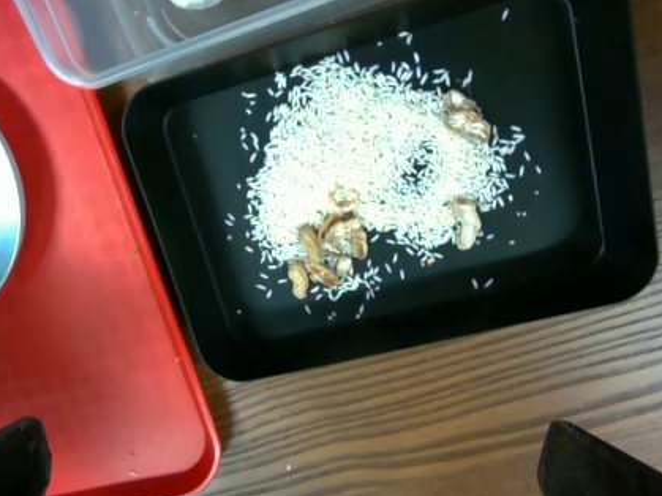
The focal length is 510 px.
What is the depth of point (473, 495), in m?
0.370
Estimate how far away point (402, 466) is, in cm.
37.0
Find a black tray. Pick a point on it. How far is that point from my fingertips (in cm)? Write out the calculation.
Where the fingertips would meet: pixel (292, 444), depth ≈ 9.5 cm
Black tray: pixel (549, 57), depth ≈ 28.9 cm
Forward = object depth − fingertip depth = 28.9 − 9.5 = 19.4 cm
Right of the fingertips ≈ 14.5 cm
Down from the fingertips ≈ -14.8 cm
Straight-line distance = √(forward² + right² + down²) = √(19.4² + 14.5² + (-14.8)²) = 28.4 cm
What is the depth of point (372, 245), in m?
0.328
